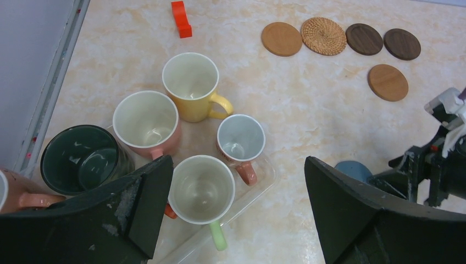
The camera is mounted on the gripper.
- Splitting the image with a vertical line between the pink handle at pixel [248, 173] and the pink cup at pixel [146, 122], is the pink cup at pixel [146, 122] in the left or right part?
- Left
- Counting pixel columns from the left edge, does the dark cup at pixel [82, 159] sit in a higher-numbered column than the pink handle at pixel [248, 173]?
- No
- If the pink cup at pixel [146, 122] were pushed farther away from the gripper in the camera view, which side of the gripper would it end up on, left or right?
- Left
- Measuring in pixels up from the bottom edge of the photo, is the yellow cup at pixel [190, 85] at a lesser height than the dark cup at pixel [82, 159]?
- No
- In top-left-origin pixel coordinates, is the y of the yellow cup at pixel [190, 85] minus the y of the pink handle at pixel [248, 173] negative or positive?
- Negative
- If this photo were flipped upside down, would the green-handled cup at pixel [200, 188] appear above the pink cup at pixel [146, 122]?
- Yes
